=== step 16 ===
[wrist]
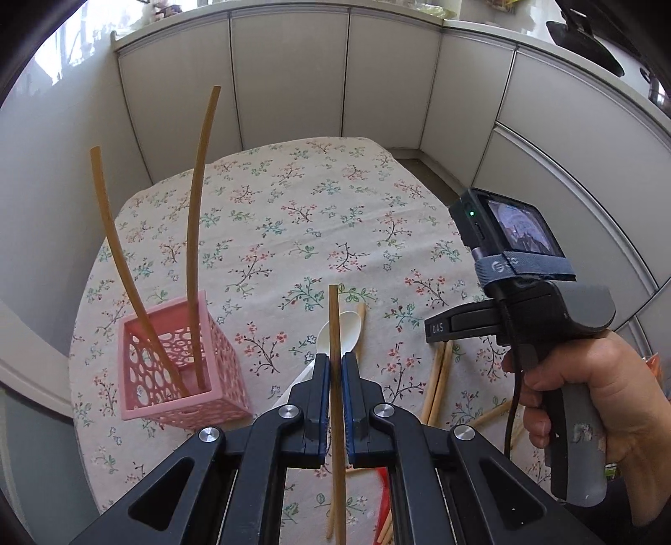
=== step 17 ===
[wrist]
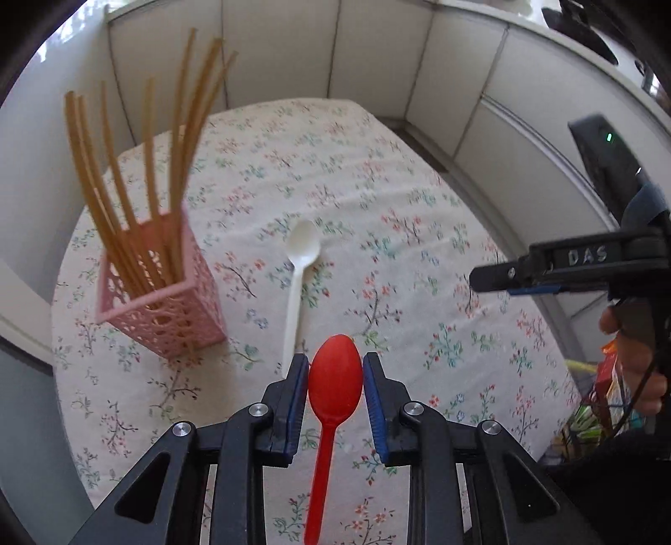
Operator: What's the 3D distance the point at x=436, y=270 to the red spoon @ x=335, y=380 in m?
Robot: As the crow flies, the point at x=436, y=270 to the red spoon @ x=335, y=380 is 0.219 metres.
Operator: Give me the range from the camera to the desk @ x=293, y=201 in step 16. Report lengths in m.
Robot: The estimated depth of the desk @ x=293, y=201 in step 16 from the camera is 0.386 metres.
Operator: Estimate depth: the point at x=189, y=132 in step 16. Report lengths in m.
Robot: Measured from the camera, the point at x=189, y=132 in step 16 is 0.688 metres away.
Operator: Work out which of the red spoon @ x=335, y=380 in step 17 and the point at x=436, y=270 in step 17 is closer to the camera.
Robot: Looking at the red spoon @ x=335, y=380 in step 17 and the point at x=436, y=270 in step 17, what sits nearer the lens is the red spoon @ x=335, y=380 in step 17.
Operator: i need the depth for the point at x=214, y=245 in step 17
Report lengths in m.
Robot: From where the picture was taken, the point at x=214, y=245 in step 17 is about 0.261 metres away.
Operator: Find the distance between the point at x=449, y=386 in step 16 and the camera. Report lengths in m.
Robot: Seen from the camera, the point at x=449, y=386 in step 16 lies at a depth of 0.234 metres.
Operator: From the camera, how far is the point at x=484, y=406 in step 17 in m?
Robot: Judging by eye, the point at x=484, y=406 in step 17 is 0.213 metres from the camera.
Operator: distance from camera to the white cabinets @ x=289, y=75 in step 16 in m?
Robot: Judging by eye, the white cabinets @ x=289, y=75 in step 16 is 0.647 metres from the camera.
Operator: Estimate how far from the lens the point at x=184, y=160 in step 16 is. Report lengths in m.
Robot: The distance between the lens and the point at x=184, y=160 in step 16 is 0.768 metres.
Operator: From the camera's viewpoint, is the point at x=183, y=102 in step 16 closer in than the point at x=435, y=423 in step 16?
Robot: no
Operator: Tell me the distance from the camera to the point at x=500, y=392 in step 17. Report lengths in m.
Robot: From the lens, the point at x=500, y=392 in step 17 is about 0.221 metres away.
